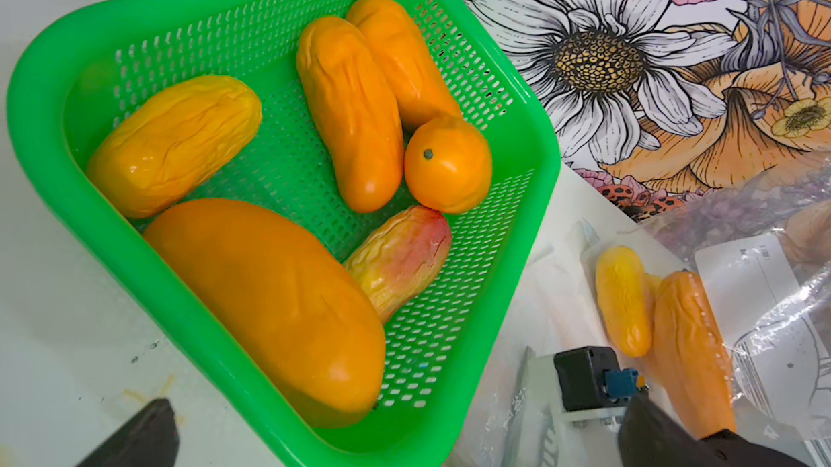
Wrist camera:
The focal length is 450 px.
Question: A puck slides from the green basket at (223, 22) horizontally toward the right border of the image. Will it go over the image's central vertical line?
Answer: Yes.

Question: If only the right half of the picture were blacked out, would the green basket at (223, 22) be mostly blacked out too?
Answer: No.

